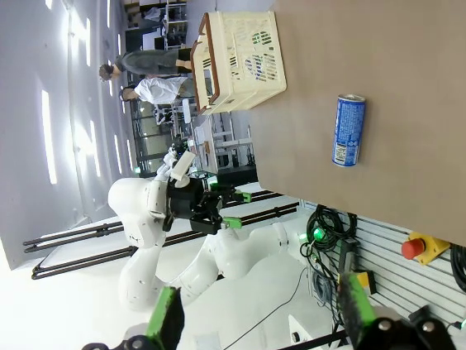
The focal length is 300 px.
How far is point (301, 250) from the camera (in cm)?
102.6
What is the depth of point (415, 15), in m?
0.343
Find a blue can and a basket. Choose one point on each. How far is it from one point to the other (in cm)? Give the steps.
Blue can: pixel (351, 105), depth ≈ 50.0 cm
Basket: pixel (235, 53), depth ≈ 72.9 cm
Difference in the image plane ≈ 32.7 cm
Depth difference = 72.9 − 50.0 = 22.9 cm
Straight-line distance = √(difference in the image plane² + depth difference²) = √(32.7² + 22.9²) = 39.9 cm
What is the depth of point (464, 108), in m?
0.322
